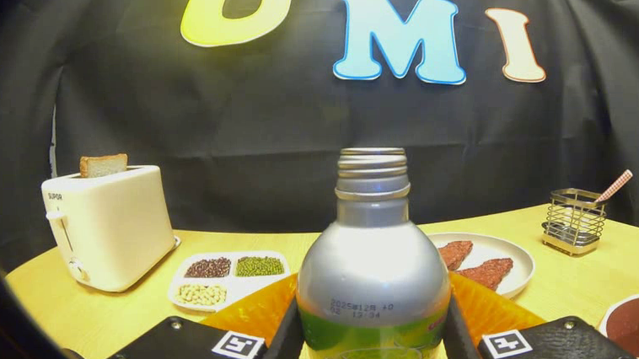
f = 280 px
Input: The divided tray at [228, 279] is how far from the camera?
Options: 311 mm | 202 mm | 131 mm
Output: 311 mm
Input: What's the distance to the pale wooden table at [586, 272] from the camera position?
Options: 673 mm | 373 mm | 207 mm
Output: 207 mm
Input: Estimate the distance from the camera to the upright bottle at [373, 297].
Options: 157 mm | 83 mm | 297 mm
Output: 83 mm
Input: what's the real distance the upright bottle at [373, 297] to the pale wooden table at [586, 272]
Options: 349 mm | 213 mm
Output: 349 mm
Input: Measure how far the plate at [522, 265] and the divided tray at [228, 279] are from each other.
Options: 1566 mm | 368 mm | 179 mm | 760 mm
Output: 368 mm
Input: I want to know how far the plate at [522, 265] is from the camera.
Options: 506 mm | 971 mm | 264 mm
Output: 264 mm
